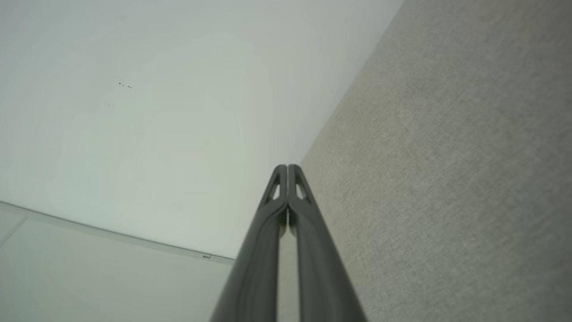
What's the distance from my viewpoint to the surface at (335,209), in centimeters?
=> 28.1cm
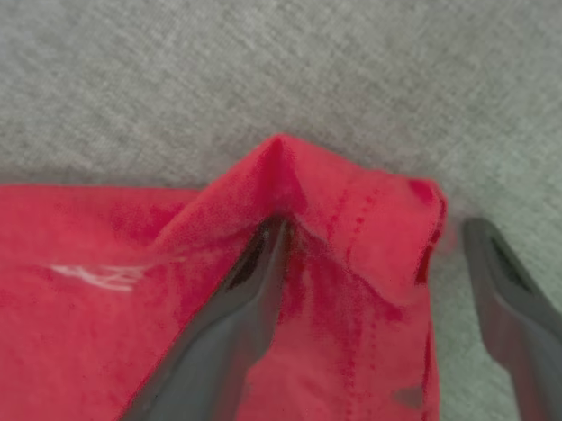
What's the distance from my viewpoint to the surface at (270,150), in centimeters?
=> 8.9cm
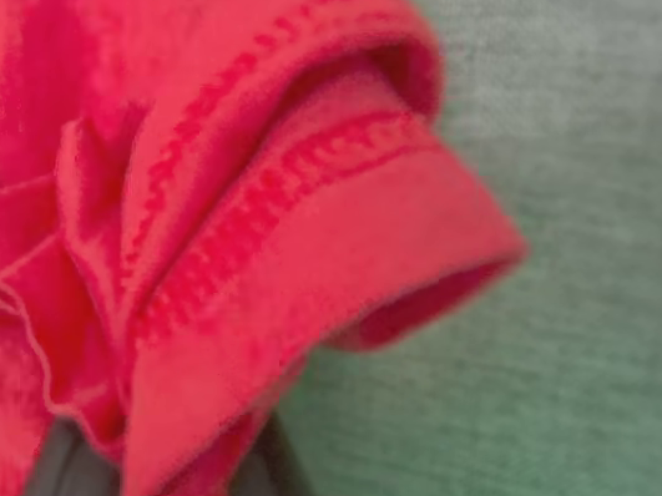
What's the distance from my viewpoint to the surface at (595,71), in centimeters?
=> 9.2cm
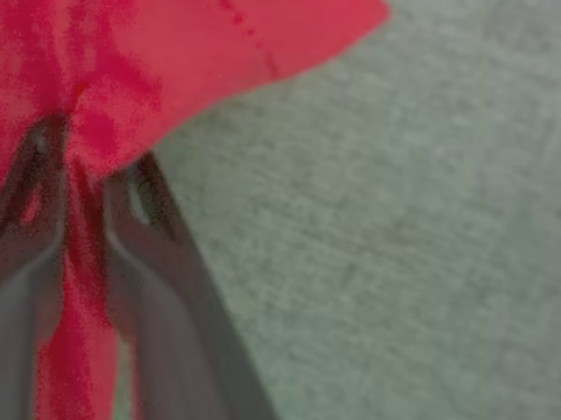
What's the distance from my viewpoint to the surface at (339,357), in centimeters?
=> 11.8cm
